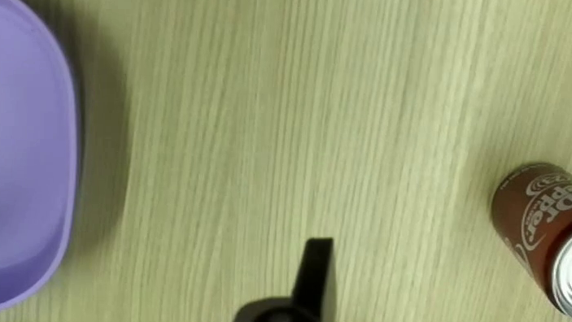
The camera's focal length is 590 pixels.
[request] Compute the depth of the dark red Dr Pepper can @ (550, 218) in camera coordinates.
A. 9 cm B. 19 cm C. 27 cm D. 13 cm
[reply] C
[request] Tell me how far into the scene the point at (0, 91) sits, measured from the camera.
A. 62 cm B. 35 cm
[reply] B
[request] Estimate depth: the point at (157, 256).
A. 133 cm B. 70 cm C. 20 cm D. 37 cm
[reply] D
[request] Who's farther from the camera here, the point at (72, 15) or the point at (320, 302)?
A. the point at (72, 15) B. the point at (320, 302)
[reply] A
